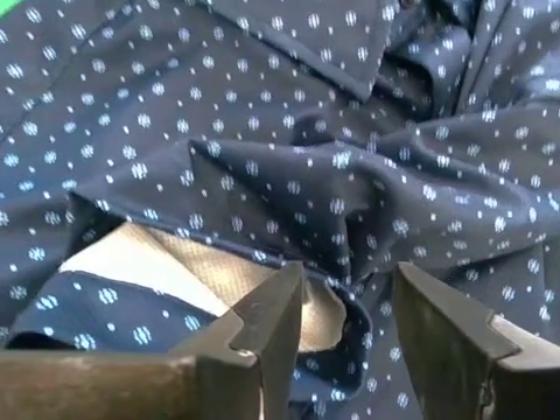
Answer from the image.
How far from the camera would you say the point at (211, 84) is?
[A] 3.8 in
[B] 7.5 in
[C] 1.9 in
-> B
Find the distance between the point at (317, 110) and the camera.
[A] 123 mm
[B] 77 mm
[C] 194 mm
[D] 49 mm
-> C
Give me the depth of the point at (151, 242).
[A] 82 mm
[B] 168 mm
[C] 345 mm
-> B
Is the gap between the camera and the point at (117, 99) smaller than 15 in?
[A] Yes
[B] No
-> A
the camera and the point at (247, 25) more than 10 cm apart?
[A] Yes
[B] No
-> A
